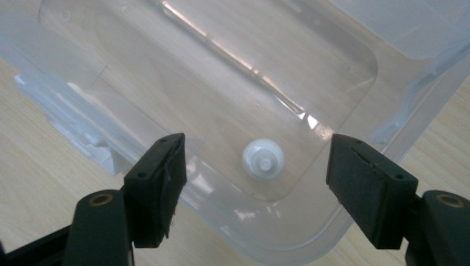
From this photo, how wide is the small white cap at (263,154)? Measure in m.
Something like 0.04 m.
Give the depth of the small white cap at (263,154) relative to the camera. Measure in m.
About 0.23 m from the camera.
